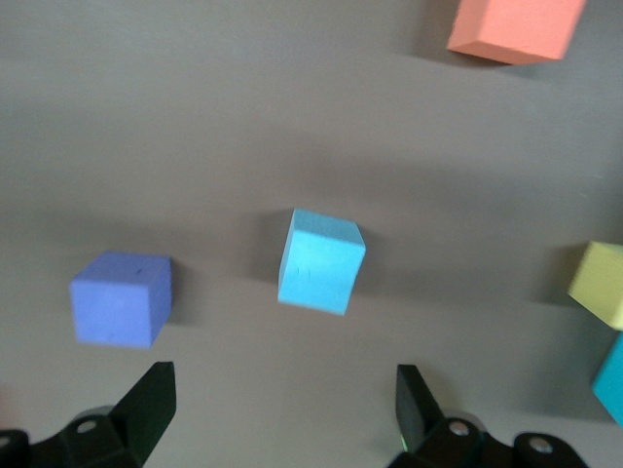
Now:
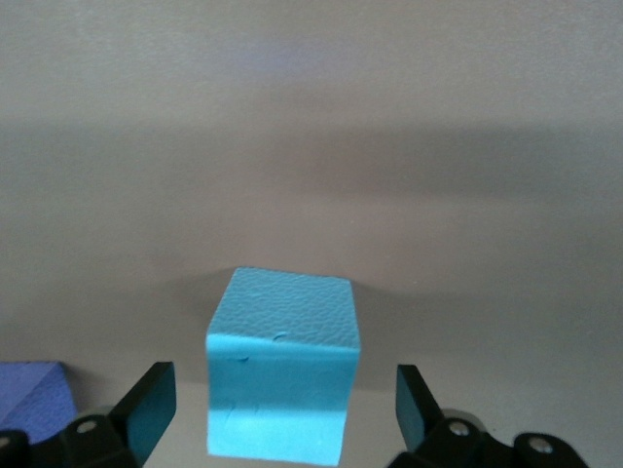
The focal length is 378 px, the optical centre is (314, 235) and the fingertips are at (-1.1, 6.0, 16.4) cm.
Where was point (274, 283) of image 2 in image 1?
[317, 217]
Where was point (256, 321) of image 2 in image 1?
[314, 228]
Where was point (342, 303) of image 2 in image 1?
[354, 230]
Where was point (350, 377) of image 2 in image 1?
[358, 264]
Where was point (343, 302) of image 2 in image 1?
[354, 230]
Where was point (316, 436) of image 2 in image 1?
[336, 293]
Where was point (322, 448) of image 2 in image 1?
[338, 300]
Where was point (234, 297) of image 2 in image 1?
[299, 218]
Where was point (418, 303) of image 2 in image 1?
[392, 241]
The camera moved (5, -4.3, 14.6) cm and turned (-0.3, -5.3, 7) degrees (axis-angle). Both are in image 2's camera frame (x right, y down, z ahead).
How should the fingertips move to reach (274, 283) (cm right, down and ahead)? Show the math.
Match in image 1: (317, 217)
Lens distortion: small
With the camera's turn undone = (317, 217) rotated by (0.3, 5.3, -7) degrees = (350, 213)
Shift in x = 350 - 274 = 76 px
Pixels from centre = 350 - 314 = 36 px
Depth = (focal length * move right - pixels from centre * move ahead) / shift = (378 * 5 - 36 * 14.6) / 76 = (1890 - 525.6) / 76 = 1364.4 / 76 = 18.0 cm
Right of the camera = (x - centre x) * depth / focal length = (274 - 314) * 18.0 / 378 = -1.9 cm
Down from the camera = (y - centre y) * depth / focal length = (283 - 235) * 18.0 / 378 = 2.3 cm
Offset = (right, down, depth) - fingertips = (-1.9, 2.3, 18.0) - (-1.1, 6.0, 16.4) = (-0.8, -3.7, 1.6) cm
Between the fingers? no
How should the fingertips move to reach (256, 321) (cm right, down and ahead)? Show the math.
Match in image 1: (314, 228)
Lens distortion: small
With the camera's turn undone = (314, 228) rotated by (0.3, 5.3, -7) degrees = (348, 224)
Shift in y = 224 - 321 = -97 px
Pixels from centre = 224 - 235 = -11 px
Depth = (focal length * move down - pixels from centre * move ahead) / shift = (378 * (-4.3) - (-11) * 14.6) / (-97) = (-1625.4 - (-160.6)) / (-97) = -1464.8 / (-97) = 15.1 cm
Right of the camera = (x - centre x) * depth / focal length = (256 - 314) * 15.1 / 378 = -2.3 cm
Down from the camera = (y - centre y) * depth / focal length = (321 - 235) * 15.1 / 378 = 3.4 cm
Offset = (right, down, depth) - fingertips = (-2.3, 3.4, 15.1) - (-1.1, 6.0, 16.4) = (-1.2, -2.6, -1.3) cm
Between the fingers? no
